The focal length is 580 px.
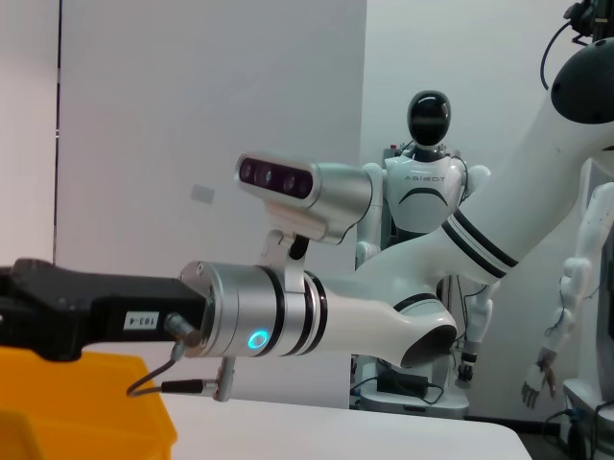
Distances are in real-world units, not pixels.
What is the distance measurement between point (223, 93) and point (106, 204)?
212mm

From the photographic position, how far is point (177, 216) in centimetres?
76.5

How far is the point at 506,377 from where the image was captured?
2.597m

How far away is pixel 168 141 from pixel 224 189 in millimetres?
97

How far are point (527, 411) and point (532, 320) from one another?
40.8 centimetres

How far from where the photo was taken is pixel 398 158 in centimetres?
229.9

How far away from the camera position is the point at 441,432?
2.160ft

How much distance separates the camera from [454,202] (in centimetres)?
226.1

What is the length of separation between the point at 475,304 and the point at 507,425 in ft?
2.491

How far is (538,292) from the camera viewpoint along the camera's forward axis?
101.05 inches

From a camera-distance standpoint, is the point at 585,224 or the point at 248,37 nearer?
the point at 248,37

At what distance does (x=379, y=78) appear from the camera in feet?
8.614

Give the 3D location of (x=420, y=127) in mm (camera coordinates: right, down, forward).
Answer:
(438, -383, 2140)

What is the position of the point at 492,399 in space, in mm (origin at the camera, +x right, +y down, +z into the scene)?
(850, 741, 2612)

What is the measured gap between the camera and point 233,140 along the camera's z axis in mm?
753

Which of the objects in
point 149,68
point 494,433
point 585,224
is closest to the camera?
point 494,433

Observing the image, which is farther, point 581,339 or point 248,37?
point 581,339

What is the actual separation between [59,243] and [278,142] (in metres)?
0.324

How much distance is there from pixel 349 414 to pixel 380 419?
0.121 feet

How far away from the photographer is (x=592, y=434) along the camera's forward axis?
2.275 metres

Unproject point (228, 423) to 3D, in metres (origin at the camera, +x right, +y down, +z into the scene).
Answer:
(-0.081, 0.217, 0.666)

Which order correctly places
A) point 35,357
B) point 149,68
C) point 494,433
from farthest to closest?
point 149,68 > point 494,433 > point 35,357
